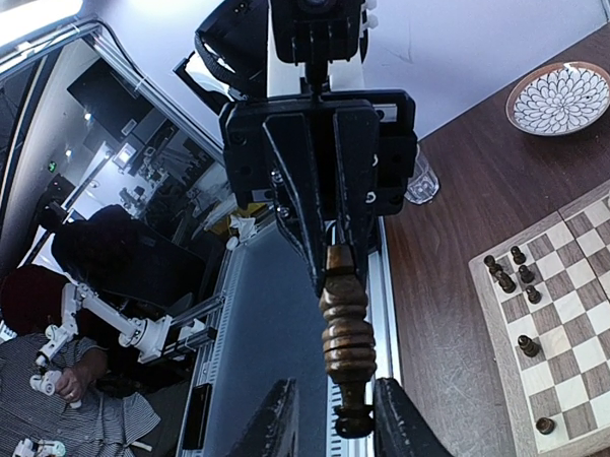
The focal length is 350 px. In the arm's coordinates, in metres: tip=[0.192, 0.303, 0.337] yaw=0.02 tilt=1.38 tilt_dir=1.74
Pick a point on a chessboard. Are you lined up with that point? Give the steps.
Chessboard: at (585, 381)
Where the gripper would land if lowered straight down: (335, 395)
Offset right in the image: about 0.082 m
Offset up in the image: about 0.050 m
Image right, in the arm's axes = (cos(yaw), sin(yaw)) = (cos(0.02), sin(0.02)) = (1.000, 0.020)
Image up, in the arm's axes = (-sin(yaw), cos(yaw)) = (-0.020, 1.000)
Move = offset right * image right + offset up * image up = 0.082 * (1.000, 0.020) + 0.050 * (-0.020, 1.000) = (0.081, 0.052) m
Target = tip + move = (0.192, 0.303) + (0.081, 0.052) = (0.273, 0.355) m
Distance to move = sqrt(0.081^2 + 0.052^2) = 0.096 m
Lined up (within 0.02 m)? 0.096 >= 0.02, so no
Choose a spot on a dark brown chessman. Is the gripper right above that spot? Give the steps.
Dark brown chessman: at (529, 347)
Where the gripper would land if lowered straight down: (335, 395)
Offset right in the image: about 0.040 m
Offset up in the image: about 0.107 m
Image right, in the arm's axes = (cos(yaw), sin(yaw)) = (cos(0.02), sin(0.02)) = (1.000, 0.020)
Image up, in the arm's axes = (-sin(yaw), cos(yaw)) = (-0.020, 1.000)
Move = offset right * image right + offset up * image up = 0.040 * (1.000, 0.020) + 0.107 * (-0.020, 1.000) = (0.038, 0.108) m
Target = tip + move = (0.192, 0.303) + (0.038, 0.108) = (0.230, 0.411) m
Distance to move = sqrt(0.038^2 + 0.108^2) = 0.114 m
Lined up (within 0.02 m)? 0.114 >= 0.02, so no
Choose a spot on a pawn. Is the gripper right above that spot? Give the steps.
Pawn: at (526, 274)
Where the gripper would land if lowered straight down: (335, 395)
Offset right in the image: about 0.070 m
Offset up in the image: about 0.196 m
Image right, in the arm's axes = (cos(yaw), sin(yaw)) = (cos(0.02), sin(0.02)) = (1.000, 0.020)
Image up, in the arm's axes = (-sin(yaw), cos(yaw)) = (-0.020, 1.000)
Move = offset right * image right + offset up * image up = 0.070 * (1.000, 0.020) + 0.196 * (-0.020, 1.000) = (0.066, 0.197) m
Target = tip + move = (0.192, 0.303) + (0.066, 0.197) = (0.258, 0.500) m
Distance to move = sqrt(0.066^2 + 0.197^2) = 0.208 m
Lined up (within 0.02 m)? 0.208 >= 0.02, so no
